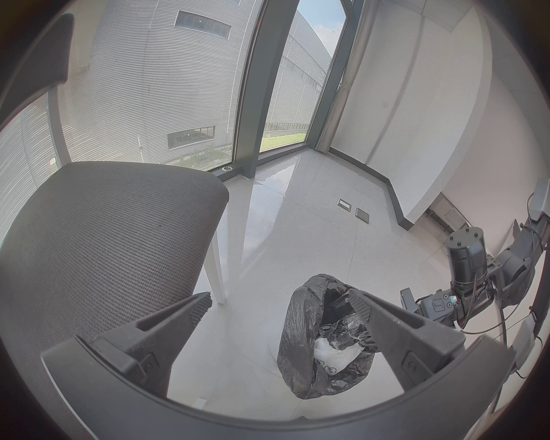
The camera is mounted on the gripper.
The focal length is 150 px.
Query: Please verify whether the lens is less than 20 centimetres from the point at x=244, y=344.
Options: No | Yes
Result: No
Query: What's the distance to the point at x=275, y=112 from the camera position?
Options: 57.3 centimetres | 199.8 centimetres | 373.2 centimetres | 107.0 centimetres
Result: 107.0 centimetres
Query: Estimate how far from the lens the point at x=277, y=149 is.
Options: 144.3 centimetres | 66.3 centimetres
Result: 144.3 centimetres
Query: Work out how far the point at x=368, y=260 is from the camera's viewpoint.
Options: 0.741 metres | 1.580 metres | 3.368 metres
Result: 0.741 metres
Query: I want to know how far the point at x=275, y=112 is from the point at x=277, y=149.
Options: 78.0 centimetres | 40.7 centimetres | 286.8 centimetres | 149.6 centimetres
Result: 40.7 centimetres
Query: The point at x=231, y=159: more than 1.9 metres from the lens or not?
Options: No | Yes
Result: No
